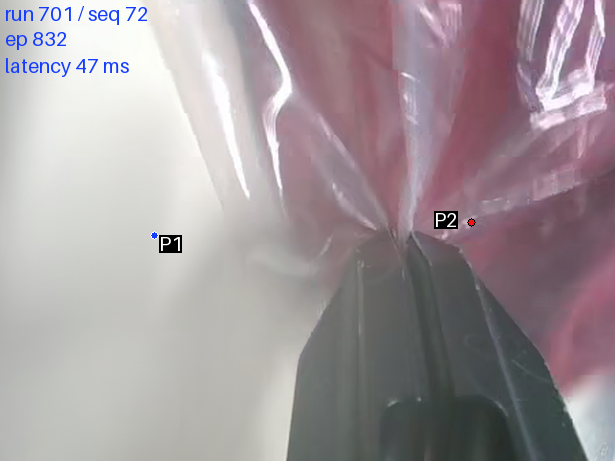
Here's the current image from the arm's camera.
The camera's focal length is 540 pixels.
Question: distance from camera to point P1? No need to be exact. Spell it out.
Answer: Eighty-six millimetres.

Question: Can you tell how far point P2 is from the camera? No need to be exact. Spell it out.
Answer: One hundred nine millimetres.

